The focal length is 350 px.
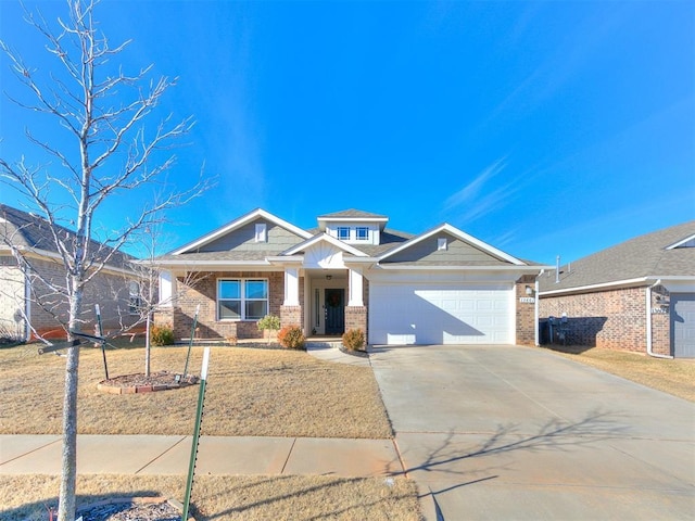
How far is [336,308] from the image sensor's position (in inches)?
627

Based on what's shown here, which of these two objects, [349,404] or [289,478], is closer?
[289,478]

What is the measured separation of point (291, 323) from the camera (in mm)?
12227

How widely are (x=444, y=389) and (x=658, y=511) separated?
169 inches

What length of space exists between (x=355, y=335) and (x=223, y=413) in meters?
6.30

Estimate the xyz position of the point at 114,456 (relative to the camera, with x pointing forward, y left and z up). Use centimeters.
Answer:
(415, 278, -234)

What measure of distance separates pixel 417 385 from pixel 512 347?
268 inches

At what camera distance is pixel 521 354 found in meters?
11.5

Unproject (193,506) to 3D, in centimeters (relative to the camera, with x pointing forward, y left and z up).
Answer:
(307, 136, -218)

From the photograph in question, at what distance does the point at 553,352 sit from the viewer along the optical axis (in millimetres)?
12312

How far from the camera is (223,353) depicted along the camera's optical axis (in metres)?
9.98

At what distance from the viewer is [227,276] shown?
13984 mm

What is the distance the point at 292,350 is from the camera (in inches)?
444

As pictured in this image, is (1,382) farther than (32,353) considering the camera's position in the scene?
No

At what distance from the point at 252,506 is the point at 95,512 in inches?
52.3

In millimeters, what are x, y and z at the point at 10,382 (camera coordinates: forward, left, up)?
(7297, 7080, -2565)

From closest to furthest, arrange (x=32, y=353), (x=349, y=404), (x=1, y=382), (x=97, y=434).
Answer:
(x=97, y=434) < (x=349, y=404) < (x=1, y=382) < (x=32, y=353)

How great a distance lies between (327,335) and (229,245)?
559cm

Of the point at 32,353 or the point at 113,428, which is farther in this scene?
the point at 32,353

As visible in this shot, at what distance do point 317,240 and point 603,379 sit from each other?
359 inches

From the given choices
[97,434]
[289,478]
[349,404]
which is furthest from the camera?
[349,404]

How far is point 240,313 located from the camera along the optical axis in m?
14.0

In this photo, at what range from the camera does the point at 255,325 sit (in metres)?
13.8
